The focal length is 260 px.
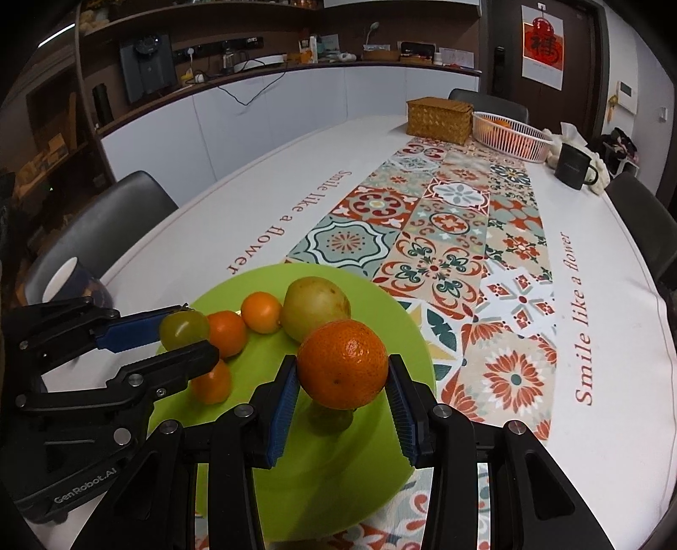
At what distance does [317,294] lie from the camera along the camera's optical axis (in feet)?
0.571

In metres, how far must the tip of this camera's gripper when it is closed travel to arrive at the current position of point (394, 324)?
0.071

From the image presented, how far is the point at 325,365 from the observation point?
0.333 ft

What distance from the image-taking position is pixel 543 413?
0.141 metres

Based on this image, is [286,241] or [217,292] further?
[286,241]

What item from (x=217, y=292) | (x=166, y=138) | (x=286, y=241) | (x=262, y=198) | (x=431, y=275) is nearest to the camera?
(x=217, y=292)

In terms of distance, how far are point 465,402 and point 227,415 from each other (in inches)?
6.21

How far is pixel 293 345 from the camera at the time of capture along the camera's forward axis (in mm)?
197

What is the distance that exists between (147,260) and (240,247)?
0.547ft

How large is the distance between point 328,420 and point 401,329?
0.271 feet

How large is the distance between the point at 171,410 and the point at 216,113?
1088 mm

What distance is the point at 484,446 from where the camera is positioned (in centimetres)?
6.3

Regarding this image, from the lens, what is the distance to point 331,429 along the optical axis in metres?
0.153

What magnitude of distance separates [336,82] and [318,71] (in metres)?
0.203

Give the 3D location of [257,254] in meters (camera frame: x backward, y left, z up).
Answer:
(-0.285, 0.096, 0.042)

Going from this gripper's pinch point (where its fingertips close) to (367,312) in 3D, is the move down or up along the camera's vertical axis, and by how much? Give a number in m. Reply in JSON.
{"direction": "up", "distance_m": 0.021}

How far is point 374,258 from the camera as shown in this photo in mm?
267

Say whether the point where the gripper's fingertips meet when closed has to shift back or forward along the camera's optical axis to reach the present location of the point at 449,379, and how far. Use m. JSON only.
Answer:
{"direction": "forward", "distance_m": 0.045}

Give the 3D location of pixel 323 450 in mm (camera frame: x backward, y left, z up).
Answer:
(-144, 12, -101)

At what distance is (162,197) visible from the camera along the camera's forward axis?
399 millimetres

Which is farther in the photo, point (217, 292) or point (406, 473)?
point (217, 292)

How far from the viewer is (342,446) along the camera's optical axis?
5.67 inches

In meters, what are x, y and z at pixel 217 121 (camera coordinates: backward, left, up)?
(-0.803, 0.504, 0.687)

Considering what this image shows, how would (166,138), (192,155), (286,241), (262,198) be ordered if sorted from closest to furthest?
(286,241), (262,198), (166,138), (192,155)

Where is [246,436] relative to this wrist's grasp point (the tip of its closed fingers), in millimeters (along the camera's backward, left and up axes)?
(60, 31, -9)

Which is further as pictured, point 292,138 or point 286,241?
point 292,138
